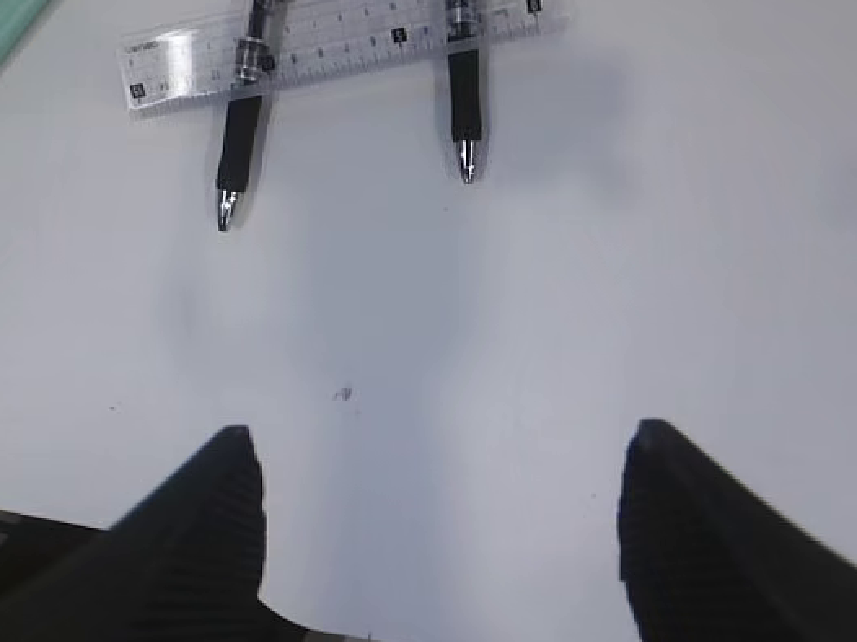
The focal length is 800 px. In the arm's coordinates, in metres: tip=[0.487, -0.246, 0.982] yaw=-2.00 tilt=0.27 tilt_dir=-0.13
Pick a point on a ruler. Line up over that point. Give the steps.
Ruler: pixel (342, 31)
Where the gripper would land: (467, 263)
Error right in the picture ≈ -0.047 m
Error up in the picture ≈ 0.086 m
Picture right, in the arm's axes = (cos(yaw), sin(yaw)) = (cos(-2.00), sin(-2.00)) = (-0.416, -0.909)
Picture up, in the arm's axes = (-sin(yaw), cos(yaw)) = (0.909, -0.416)
Move = error right × picture right + error up × picture up = -0.047 × (-0.416, -0.909) + 0.086 × (0.909, -0.416) = (0.098, 0.007) m
Goal = tip + move = (0.487, -0.246) + (0.098, 0.007) = (0.585, -0.239) m
Length of the move = √(0.098² + 0.007²) = 0.098 m
Already lined up (within 0.02 m)? 0.098 ≥ 0.02, so no
